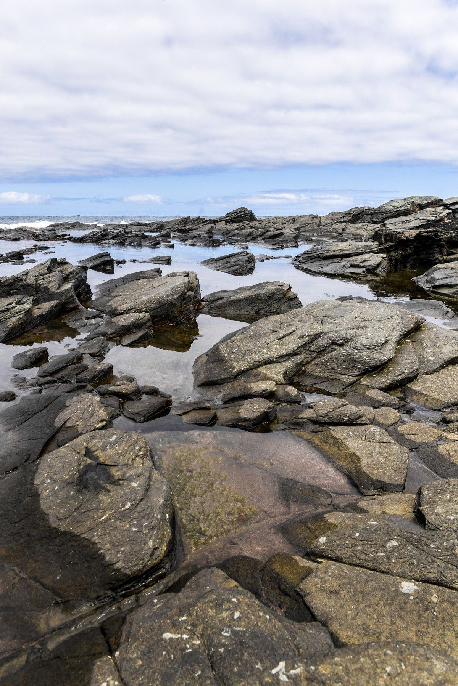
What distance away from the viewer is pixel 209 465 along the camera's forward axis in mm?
8727

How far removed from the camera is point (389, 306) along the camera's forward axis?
16.4 meters

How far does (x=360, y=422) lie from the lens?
10.1 m

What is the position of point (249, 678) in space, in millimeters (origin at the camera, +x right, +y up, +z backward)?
(205, -3370, -3885)

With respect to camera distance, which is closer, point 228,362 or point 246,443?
point 246,443

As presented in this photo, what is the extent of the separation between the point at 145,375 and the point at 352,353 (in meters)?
7.29

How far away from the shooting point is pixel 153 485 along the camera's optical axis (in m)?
7.22

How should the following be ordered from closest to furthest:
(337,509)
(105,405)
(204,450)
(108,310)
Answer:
(337,509), (204,450), (105,405), (108,310)

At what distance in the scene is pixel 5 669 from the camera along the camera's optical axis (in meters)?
4.54

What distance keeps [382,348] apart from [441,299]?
50.4 ft

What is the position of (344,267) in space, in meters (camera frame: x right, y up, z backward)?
(10.79, 7.08, -36.22)

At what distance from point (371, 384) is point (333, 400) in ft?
6.96

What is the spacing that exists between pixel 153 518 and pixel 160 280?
58.5ft

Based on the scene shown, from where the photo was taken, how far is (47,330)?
18797mm

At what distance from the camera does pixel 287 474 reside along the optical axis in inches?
334

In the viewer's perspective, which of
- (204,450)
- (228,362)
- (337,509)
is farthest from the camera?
(228,362)

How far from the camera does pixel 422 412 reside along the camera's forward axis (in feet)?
36.4

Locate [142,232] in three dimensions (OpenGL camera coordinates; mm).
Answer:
(-17201, 21964, -76750)

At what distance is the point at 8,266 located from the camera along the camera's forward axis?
120 ft

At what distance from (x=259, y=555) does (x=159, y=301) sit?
603 inches

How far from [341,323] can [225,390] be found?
212 inches

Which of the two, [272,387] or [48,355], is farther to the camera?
[48,355]
